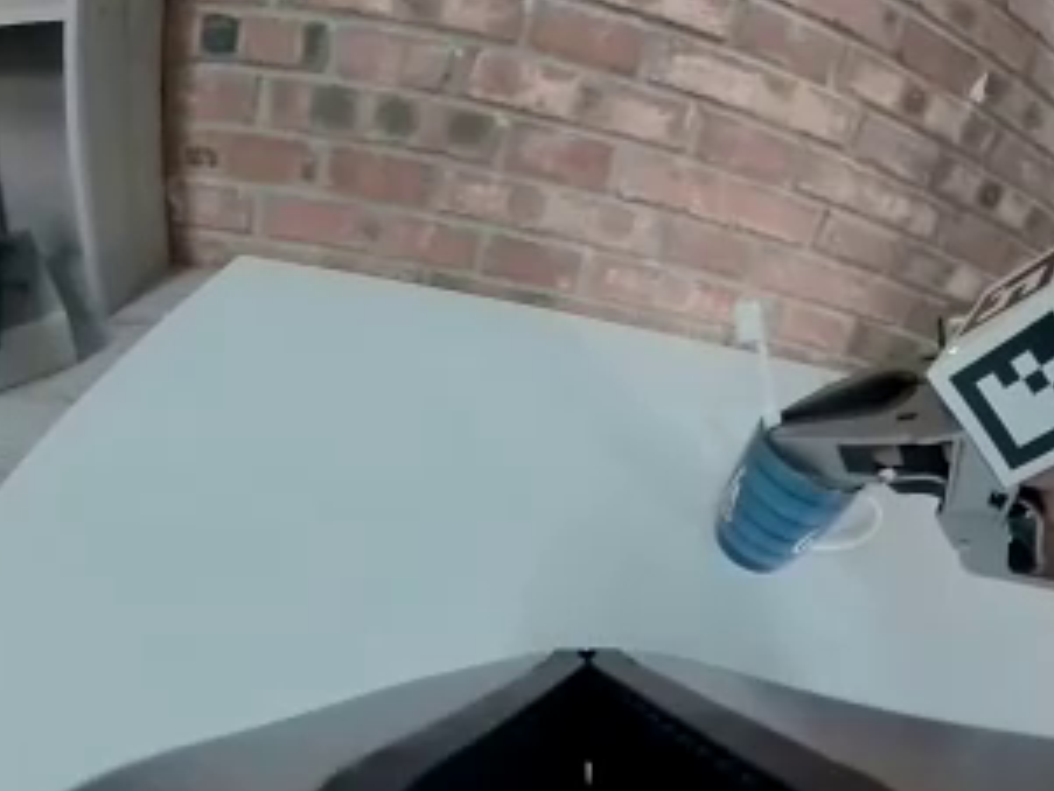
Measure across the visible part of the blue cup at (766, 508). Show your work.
Real size ≈ 6.2 cm
Endpoints: (730, 484), (814, 541)
Size in the image = √((814 - 730)² + (541 - 484)²) = 102 px
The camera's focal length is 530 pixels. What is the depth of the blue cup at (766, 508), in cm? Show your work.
Distance from the camera = focal length × real size / size in the image = 530 × 6.2 / 102 = 32.2 cm
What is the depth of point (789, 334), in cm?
63.7
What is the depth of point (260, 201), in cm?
48.2
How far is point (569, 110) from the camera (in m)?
0.466
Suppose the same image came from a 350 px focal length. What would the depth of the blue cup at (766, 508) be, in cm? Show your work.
Distance from the camera = focal length × real size / size in the image = 350 × 6.2 / 102 = 21.3 cm
